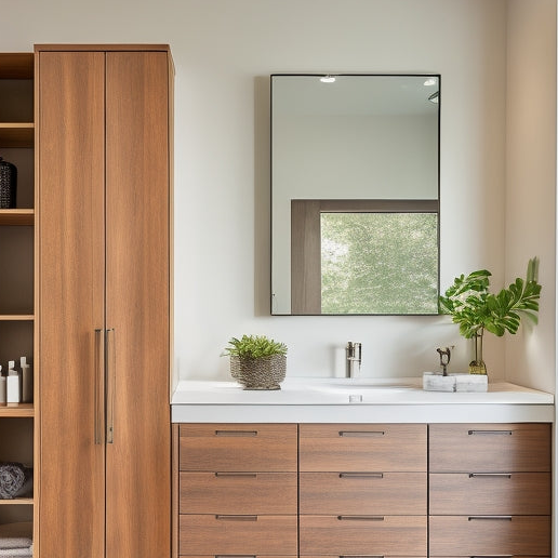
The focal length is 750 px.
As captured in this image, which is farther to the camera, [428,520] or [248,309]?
[248,309]

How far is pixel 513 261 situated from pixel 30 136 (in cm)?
213

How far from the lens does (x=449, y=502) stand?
2842mm

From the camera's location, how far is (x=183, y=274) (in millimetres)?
3374

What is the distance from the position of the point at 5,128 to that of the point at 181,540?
5.77 feet

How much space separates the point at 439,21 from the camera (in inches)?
137

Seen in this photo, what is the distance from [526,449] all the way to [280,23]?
82.0 inches

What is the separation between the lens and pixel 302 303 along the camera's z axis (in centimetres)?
337

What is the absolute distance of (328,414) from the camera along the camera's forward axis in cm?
284

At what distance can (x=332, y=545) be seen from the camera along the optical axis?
2.82 m

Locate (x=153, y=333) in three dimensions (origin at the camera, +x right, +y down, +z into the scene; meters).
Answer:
(-0.49, 0.21, 2.89)

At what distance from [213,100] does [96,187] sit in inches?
31.3

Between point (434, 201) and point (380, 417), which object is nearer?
point (380, 417)

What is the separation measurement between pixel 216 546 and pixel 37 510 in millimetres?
713

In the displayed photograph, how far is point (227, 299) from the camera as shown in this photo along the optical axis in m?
3.38

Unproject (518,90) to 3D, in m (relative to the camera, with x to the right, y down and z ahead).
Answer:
(1.01, -0.79, 3.32)

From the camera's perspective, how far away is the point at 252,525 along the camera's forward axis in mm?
2810

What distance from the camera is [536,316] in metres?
2.99

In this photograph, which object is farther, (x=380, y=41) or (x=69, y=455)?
(x=380, y=41)

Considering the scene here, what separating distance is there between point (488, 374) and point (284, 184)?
1246mm

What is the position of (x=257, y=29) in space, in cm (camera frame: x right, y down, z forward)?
(-10, -111, 344)
